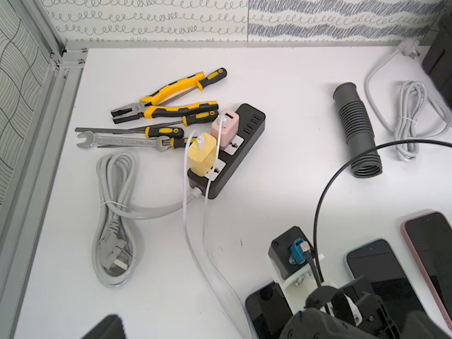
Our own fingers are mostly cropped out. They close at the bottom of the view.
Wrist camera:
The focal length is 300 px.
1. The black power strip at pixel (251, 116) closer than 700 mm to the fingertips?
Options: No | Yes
Yes
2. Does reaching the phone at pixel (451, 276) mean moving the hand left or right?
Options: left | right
right
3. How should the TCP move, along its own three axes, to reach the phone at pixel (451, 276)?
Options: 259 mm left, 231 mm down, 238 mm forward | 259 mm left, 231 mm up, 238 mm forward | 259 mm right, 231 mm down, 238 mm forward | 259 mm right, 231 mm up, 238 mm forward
259 mm right, 231 mm down, 238 mm forward
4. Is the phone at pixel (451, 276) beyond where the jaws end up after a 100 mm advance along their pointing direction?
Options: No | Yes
Yes
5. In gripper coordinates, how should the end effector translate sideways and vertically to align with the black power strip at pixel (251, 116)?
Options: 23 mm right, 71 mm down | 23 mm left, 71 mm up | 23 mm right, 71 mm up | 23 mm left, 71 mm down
23 mm left, 71 mm down
